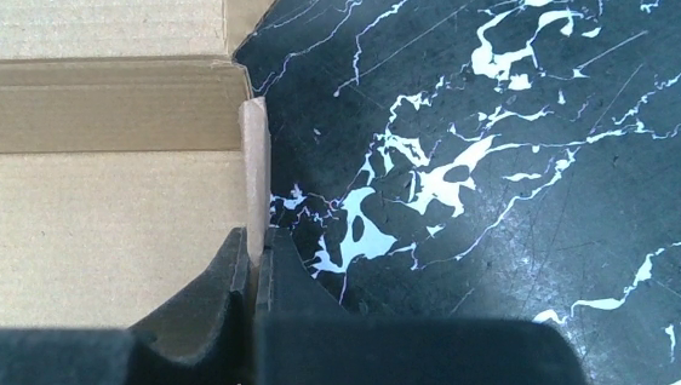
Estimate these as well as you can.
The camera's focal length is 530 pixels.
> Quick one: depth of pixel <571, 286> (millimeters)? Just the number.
191
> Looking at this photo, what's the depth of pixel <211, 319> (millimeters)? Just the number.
80
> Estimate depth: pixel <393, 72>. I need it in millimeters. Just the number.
214
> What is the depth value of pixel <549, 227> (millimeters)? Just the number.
195
